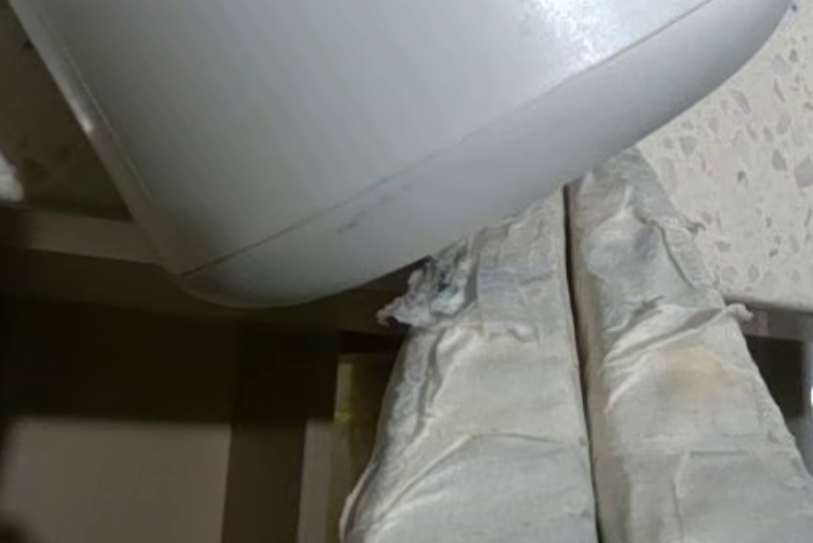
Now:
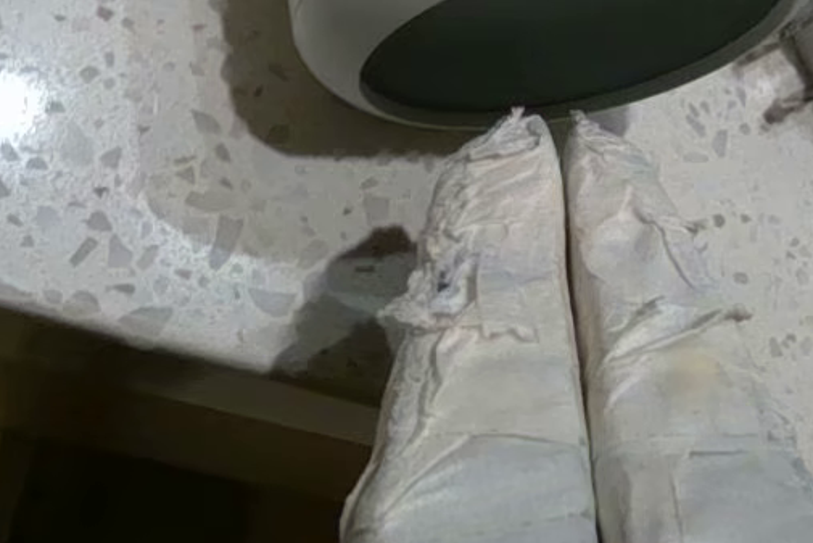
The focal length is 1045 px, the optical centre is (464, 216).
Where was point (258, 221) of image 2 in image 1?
out of view
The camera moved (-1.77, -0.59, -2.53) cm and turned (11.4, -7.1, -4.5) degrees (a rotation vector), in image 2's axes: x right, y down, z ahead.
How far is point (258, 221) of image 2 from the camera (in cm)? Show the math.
Same point in image 1: out of view, so can't triangulate
Depth ≈ 14.4 cm
